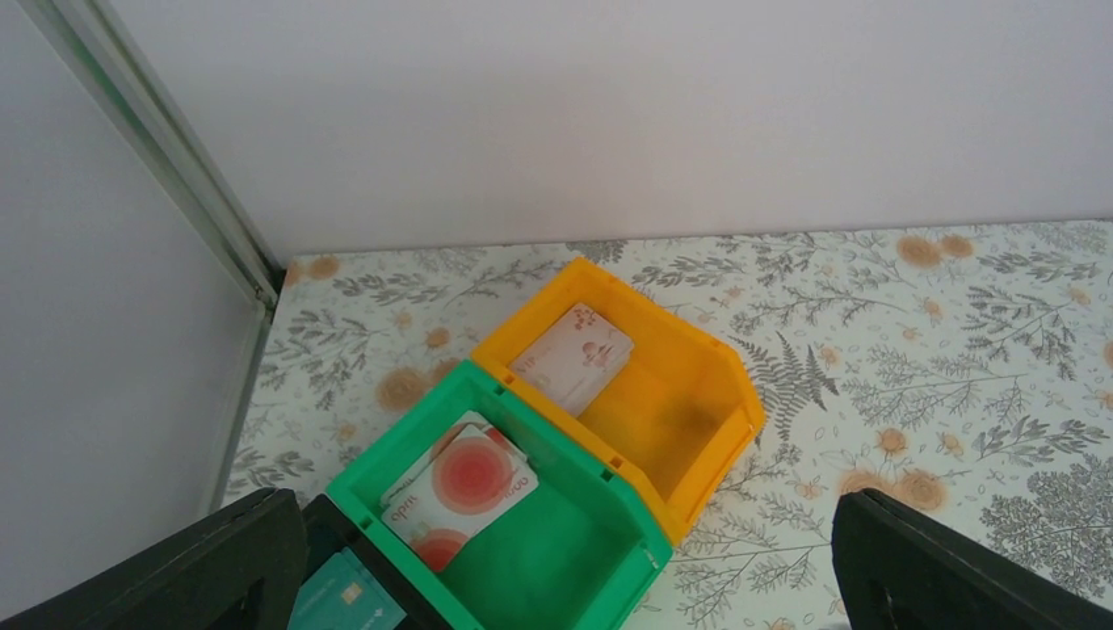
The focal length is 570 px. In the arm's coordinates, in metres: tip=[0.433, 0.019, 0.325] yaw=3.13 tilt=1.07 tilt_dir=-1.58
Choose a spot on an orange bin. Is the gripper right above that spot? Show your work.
Orange bin: at (673, 419)
Where the gripper would land: below the picture
Offset right in the picture ≈ 0.083 m
Offset up in the picture ≈ 0.167 m
Picture right, in the arm's axes = (cos(yaw), sin(yaw)) = (cos(3.13), sin(3.13)) = (-1.000, 0.012)
Picture up, in the arm's axes = (-sin(yaw), cos(yaw)) = (-0.012, -1.000)
Move = offset right * picture right + offset up * picture up = 0.083 * (-1.000, 0.012) + 0.167 * (-0.012, -1.000) = (-0.085, -0.166) m
Target = tip + move = (0.433, 0.019) + (-0.085, -0.166) = (0.348, -0.147) m
Length of the move = sqrt((-0.085)^2 + (-0.166)^2) = 0.186 m
Lined up (within 0.02 m)? 0.186 >= 0.02, so no
